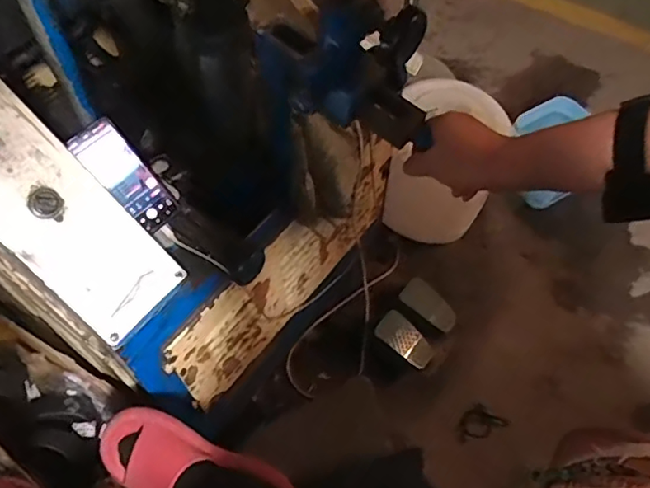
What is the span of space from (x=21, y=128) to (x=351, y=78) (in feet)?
1.261

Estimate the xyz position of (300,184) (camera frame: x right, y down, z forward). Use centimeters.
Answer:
(-3.5, -8.5, 79.2)

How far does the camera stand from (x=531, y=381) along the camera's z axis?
134.1cm

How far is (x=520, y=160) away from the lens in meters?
0.492

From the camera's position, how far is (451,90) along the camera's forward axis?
53.04 inches

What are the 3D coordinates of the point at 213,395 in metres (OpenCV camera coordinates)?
(-0.196, 0.265, 0.974)

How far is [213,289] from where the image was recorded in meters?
0.775

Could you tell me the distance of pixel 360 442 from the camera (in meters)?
1.284

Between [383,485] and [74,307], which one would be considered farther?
[383,485]

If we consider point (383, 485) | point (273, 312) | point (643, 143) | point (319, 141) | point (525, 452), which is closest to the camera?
point (643, 143)

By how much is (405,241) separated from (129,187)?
84.0cm

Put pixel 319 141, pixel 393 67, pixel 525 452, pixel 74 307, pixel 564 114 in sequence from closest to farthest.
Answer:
pixel 393 67 < pixel 74 307 < pixel 319 141 < pixel 525 452 < pixel 564 114

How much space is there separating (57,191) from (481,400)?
3.422 ft

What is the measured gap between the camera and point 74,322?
0.676 m

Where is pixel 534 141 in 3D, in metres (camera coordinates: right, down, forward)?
(0.182, -0.089, 0.483)

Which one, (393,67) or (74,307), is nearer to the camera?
(393,67)

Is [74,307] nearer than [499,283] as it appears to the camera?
Yes

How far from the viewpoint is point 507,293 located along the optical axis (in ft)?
4.711

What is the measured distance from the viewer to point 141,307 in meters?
0.684

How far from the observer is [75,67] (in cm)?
65.2

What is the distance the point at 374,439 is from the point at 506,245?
615 mm

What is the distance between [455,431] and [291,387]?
393mm

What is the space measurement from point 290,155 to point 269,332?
400 millimetres
